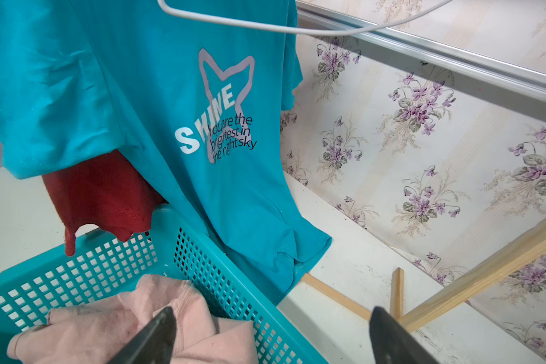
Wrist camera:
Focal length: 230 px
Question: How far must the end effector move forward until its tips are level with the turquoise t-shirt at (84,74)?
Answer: 13.4 centimeters ahead.

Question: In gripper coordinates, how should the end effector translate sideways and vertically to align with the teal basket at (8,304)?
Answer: The gripper should go 29.9 centimeters left and 13.3 centimeters down.

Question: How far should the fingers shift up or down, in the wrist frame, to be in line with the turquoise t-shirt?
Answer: A correction of 8.5 centimeters up.

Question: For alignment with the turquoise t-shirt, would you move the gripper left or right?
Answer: The answer is left.

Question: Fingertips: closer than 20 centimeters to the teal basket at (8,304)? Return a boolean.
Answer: false

